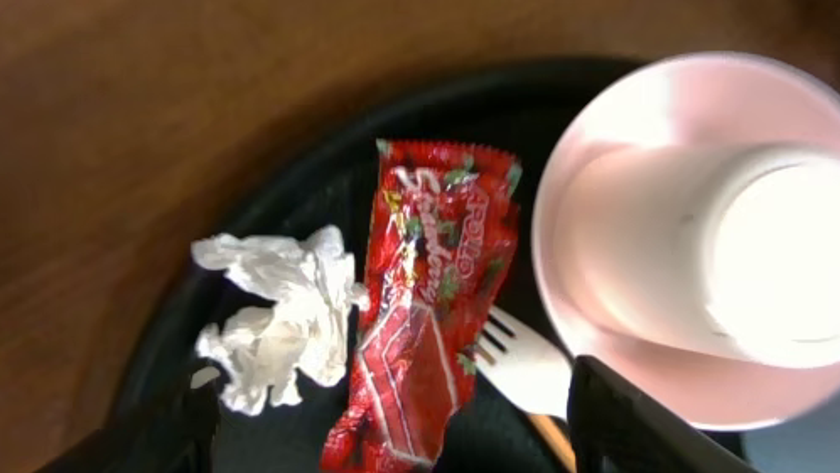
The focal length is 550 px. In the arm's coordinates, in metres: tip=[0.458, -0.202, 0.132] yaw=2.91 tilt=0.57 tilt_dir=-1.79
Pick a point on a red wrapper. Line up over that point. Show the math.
Red wrapper: pixel (422, 309)
Going straight down, the gripper lands at: (396, 316)
Error right in the picture ≈ 0.010 m
Error up in the picture ≈ 0.003 m
Picture right, in the arm's axes = (cos(yaw), sin(yaw)) = (cos(2.91), sin(2.91)) = (-0.973, 0.230)
Picture up, in the arm's axes = (-sin(yaw), cos(yaw)) = (-0.230, -0.973)
Move = error right · picture right + error up · picture up = 0.010 · (-0.973, 0.230) + 0.003 · (-0.230, -0.973) = (-0.010, -0.001) m
New position = tip + move = (0.458, -0.202) + (-0.010, -0.001) = (0.448, -0.203) m
Length of the move = √((-0.010)² + (-0.001)²) = 0.010 m
Lined up before moving (within 0.02 m)? 0.010 < 0.02, so yes
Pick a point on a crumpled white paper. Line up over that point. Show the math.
Crumpled white paper: pixel (275, 318)
Going straight down, the gripper lands at: (396, 316)
Error right in the picture ≈ -0.045 m
Error up in the picture ≈ 0.000 m
Picture right, in the arm's axes = (cos(yaw), sin(yaw)) = (cos(2.91), sin(2.91)) = (-0.973, 0.230)
Picture up, in the arm's axes = (-sin(yaw), cos(yaw)) = (-0.230, -0.973)
Move = error right · picture right + error up · picture up = -0.045 · (-0.973, 0.230) + 0.000 · (-0.230, -0.973) = (0.044, -0.010) m
New position = tip + move = (0.458, -0.202) + (0.044, -0.010) = (0.502, -0.212) m
Length of the move = √(0.044² + (-0.010)²) = 0.045 m
Lined up before moving (within 0.02 m)? 0.045 ≥ 0.02, so no
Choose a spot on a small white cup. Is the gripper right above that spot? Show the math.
Small white cup: pixel (766, 254)
Going straight down, the gripper lands at: (396, 316)
Error right in the picture ≈ 0.101 m
Error up in the picture ≈ 0.026 m
Picture right, in the arm's axes = (cos(yaw), sin(yaw)) = (cos(2.91), sin(2.91)) = (-0.973, 0.230)
Picture up, in the arm's axes = (-sin(yaw), cos(yaw)) = (-0.230, -0.973)
Move = error right · picture right + error up · picture up = 0.101 · (-0.973, 0.230) + 0.026 · (-0.230, -0.973) = (-0.104, -0.002) m
New position = tip + move = (0.458, -0.202) + (-0.104, -0.002) = (0.354, -0.204) m
Length of the move = √((-0.104)² + (-0.002)²) = 0.104 m
Lined up (within 0.02 m)? 0.104 ≥ 0.02, so no
